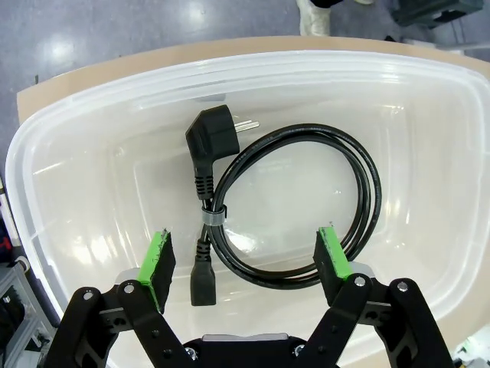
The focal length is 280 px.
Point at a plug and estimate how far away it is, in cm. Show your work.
Location: (211, 138)
Edge pixels: (185, 133), (223, 157)
Apparent size = sqrt((223 - 185)^2 + (157 - 133)^2) = 45 px
True size: about 3.2 cm
Depth = focal length * true size / apparent size = 280 * 3.2 / 45 = 19.9 cm
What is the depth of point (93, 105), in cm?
11.8
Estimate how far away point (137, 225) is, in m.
0.23
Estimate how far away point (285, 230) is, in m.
0.26
